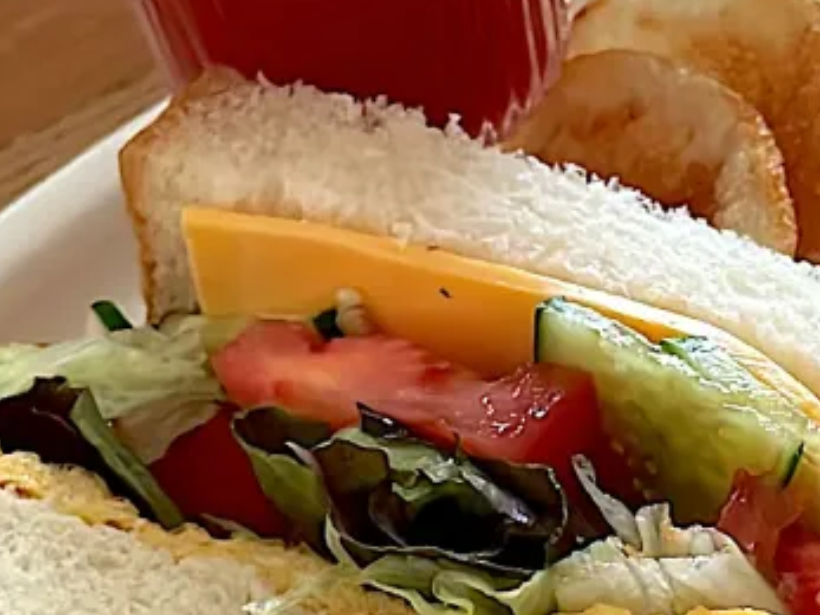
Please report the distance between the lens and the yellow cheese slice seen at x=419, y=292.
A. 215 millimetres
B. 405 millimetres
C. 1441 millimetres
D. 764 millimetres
B. 405 millimetres
